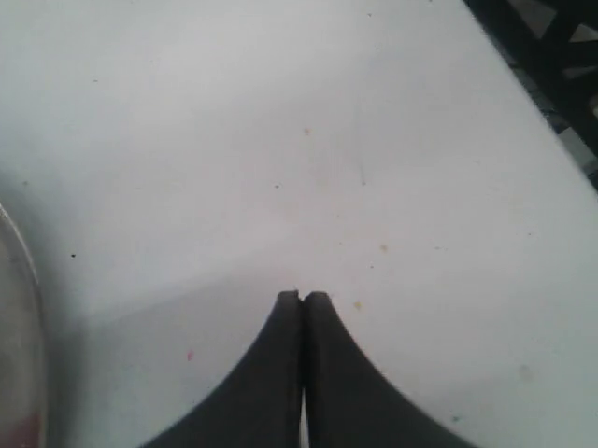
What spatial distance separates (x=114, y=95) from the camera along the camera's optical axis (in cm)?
19.2

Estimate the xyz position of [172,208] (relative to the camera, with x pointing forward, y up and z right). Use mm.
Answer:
(167, -2, -45)

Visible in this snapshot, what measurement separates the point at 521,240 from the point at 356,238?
50mm

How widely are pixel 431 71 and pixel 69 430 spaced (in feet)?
0.56

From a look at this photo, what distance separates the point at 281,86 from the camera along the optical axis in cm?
17.9

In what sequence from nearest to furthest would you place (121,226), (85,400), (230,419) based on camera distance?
(230,419) → (85,400) → (121,226)

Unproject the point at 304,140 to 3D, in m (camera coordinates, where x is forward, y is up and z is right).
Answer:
(0.168, 0.023, 0.002)

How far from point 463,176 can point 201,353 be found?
0.10 metres

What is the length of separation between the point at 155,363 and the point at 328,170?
8.5cm

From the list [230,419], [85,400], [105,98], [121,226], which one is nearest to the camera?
[230,419]

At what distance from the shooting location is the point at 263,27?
19.2 centimetres

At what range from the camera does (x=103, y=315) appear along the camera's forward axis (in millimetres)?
155

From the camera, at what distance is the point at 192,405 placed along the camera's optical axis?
0.458 feet

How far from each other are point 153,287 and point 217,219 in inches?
1.22

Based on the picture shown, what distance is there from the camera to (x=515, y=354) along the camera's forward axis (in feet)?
0.42

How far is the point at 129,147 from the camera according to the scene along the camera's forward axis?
18.0 centimetres

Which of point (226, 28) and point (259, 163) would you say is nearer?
point (259, 163)

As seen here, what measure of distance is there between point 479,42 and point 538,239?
77mm

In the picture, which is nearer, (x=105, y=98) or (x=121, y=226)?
(x=121, y=226)

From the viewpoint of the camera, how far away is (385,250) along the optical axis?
14.7cm

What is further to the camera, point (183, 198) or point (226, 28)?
point (226, 28)

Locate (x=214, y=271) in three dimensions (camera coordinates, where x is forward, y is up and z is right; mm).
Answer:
(155, -23, -28)

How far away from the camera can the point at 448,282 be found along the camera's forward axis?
0.460 ft
